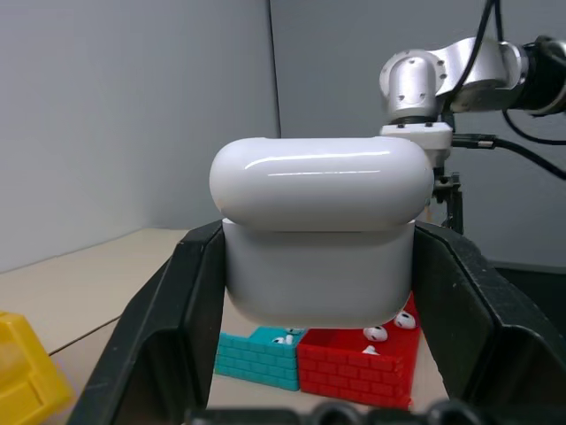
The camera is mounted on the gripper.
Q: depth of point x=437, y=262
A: 7.9 cm
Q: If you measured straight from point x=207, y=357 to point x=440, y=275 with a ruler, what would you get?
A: 5.3 cm
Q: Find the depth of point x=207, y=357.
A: 7.2 cm
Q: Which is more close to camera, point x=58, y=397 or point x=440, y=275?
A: point x=440, y=275
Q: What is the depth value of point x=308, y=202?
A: 7.7 cm
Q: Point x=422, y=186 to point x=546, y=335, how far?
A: 3.5 cm
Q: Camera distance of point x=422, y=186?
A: 7.5 cm
